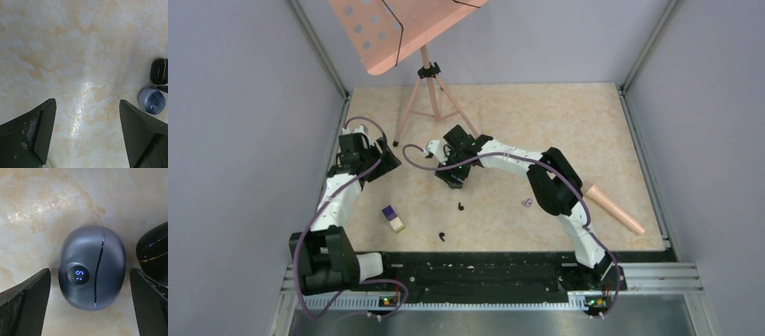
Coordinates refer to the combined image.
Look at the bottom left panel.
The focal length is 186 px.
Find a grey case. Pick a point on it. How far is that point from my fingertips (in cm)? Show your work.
Where the fingertips would meet: pixel (90, 273), depth ≈ 14.9 cm
Grey case: pixel (92, 267), depth ≈ 12.1 cm
Forward = object depth − fingertip depth = 12.1 − 14.9 = -2.8 cm
Right of the fingertips ≈ 0.2 cm
Down from the fingertips ≈ -0.8 cm
Total distance = √(forward² + right² + down²) = √((-2.8)² + 0.2² + (-0.8)²) = 2.9 cm
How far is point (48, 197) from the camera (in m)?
0.14
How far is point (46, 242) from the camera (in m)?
0.15
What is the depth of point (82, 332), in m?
0.17
